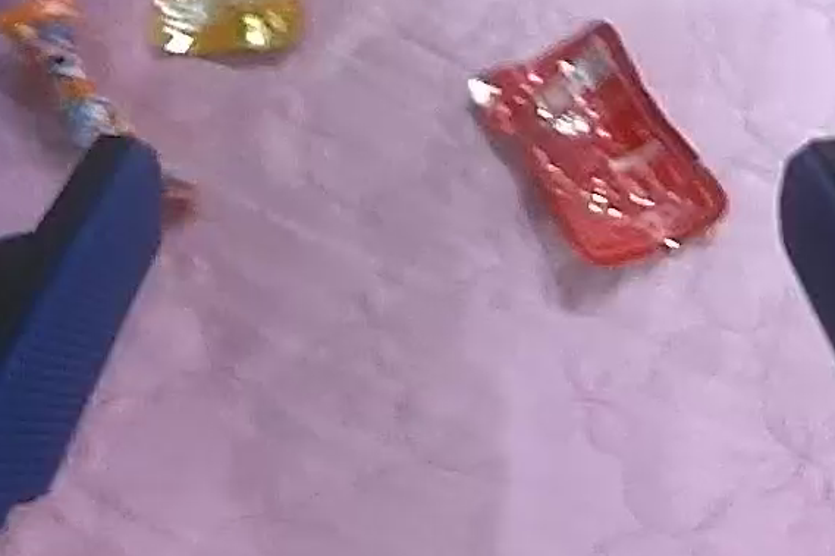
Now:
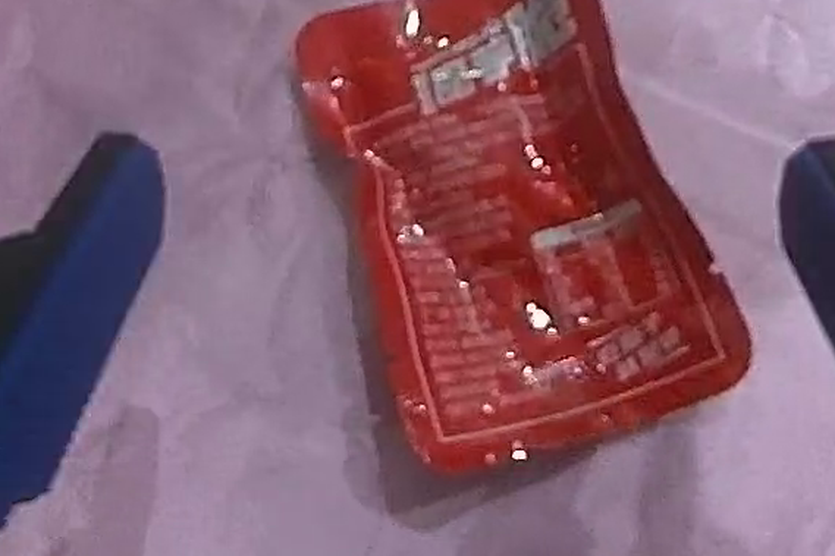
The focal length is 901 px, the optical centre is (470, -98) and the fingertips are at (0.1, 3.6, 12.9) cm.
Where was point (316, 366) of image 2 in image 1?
[516, 248]
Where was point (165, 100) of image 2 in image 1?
[402, 130]
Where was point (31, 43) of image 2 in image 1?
[307, 110]
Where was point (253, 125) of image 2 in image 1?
[455, 137]
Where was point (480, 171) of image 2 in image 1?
[578, 137]
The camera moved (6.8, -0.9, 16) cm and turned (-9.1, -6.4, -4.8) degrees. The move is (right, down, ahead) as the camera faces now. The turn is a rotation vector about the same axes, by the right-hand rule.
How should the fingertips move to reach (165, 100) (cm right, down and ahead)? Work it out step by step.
Same point in image 1: (402, 130)
Lens distortion: large, but it mostly cancels out here
Corrected for the turn = (402, 130) rotated by (9.1, 6.4, 4.8) degrees = (491, -20)
Shift in x = 491 − 165 = 326 px
Pixels from centre = 491 − 470 = 21 px
Depth = (focal length × move right − pixels from centre × move ahead) ÷ shift = (901 × 6.8 − 21 × 16) ÷ 326 = (6126.8 − 336) ÷ 326 = 5790.8 ÷ 326 = 17.8 cm
Right of the camera ≈ -6.4 cm
Down from the camera ≈ 4.2 cm
From the fingertips = (right, down, depth) − fingertips = (-6.4, 4.2, 17.8) − (0.1, 3.6, 12.9) = (-6.5, 0.6, 4.9) cm
Would the fingertips close on that exact spot? no
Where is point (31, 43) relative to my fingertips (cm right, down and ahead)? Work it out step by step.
Same point in image 1: (307, 110)
Lens distortion: too large to triangulate
Estimated depth ≈ 17.6 cm
Right of the camera ≈ -9.5 cm
Down from the camera ≈ 3.0 cm
From the fingertips = (right, down, depth) − fingertips = (-9.5, 3.0, 17.6) − (0.1, 3.6, 12.9) = (-9.6, -0.6, 4.7) cm
Would the fingertips close on that exact spot? no
